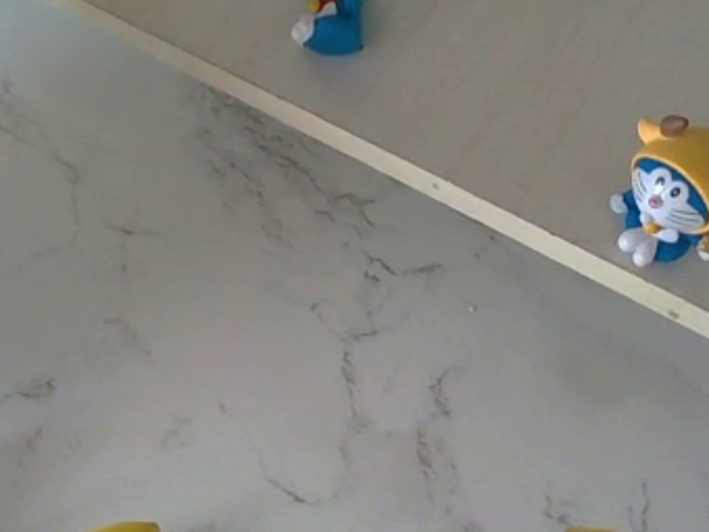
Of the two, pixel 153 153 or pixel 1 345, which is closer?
pixel 1 345

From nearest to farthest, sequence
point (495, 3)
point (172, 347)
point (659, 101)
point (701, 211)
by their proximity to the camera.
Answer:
point (701, 211)
point (659, 101)
point (495, 3)
point (172, 347)

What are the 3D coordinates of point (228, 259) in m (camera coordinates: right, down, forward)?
(-0.050, -0.003, 0.328)

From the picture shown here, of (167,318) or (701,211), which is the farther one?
(167,318)

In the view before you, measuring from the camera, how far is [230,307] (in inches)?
12.57

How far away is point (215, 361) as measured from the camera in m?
0.310

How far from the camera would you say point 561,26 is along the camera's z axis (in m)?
0.282

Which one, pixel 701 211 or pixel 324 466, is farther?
pixel 324 466

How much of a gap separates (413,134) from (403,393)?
0.309 feet

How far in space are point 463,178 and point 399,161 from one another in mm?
23

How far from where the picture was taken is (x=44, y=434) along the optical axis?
0.997 feet

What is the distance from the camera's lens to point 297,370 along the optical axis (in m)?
0.306

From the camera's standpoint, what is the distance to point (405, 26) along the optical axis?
28.8cm

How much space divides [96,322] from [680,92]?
0.229 m

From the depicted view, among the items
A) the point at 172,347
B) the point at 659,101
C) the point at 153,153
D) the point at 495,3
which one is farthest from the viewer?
the point at 153,153

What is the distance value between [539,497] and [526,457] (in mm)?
14

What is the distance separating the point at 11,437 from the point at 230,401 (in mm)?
83

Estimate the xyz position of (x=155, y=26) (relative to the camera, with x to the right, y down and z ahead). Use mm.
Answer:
(-73, -88, 298)

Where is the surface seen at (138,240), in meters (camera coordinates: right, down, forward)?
(-0.088, -0.010, 0.335)

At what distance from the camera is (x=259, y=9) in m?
0.297

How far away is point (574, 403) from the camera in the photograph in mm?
293

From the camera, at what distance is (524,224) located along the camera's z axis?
9.99 inches

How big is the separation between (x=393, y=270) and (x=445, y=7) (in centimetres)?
10.0
